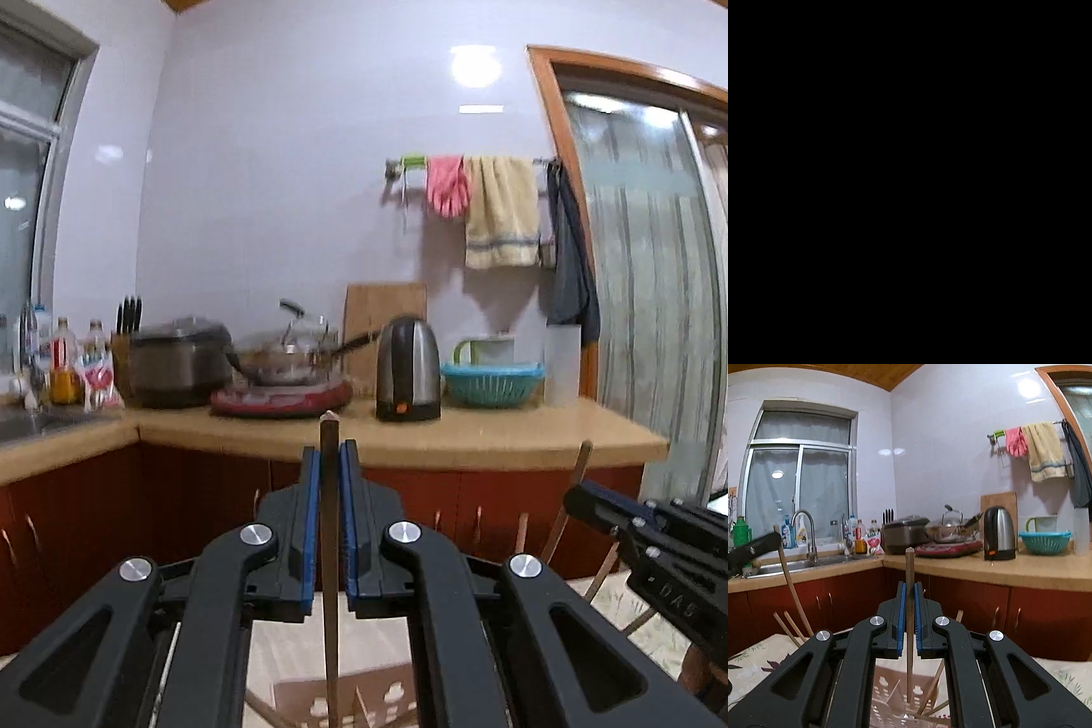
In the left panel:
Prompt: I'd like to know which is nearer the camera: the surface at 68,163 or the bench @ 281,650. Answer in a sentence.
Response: Weighing the surface at 68,163 against the bench @ 281,650 for camera distance, the nearer is the bench @ 281,650.

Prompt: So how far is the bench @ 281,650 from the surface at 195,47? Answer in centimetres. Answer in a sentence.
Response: Measured point to point, the bench @ 281,650 and the surface at 195,47 are 232.5 centimetres apart.

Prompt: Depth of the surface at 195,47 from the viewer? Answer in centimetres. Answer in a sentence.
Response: From the viewpoint of this photo, the surface at 195,47 is 135.0 centimetres away.

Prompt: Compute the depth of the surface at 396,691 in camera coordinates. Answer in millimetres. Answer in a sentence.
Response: The distance between the lens and the surface at 396,691 is 226 millimetres.

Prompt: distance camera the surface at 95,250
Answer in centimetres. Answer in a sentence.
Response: Along the camera's viewing axis, the surface at 95,250 is 121.8 centimetres out.

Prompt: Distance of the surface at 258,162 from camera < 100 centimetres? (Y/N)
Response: N

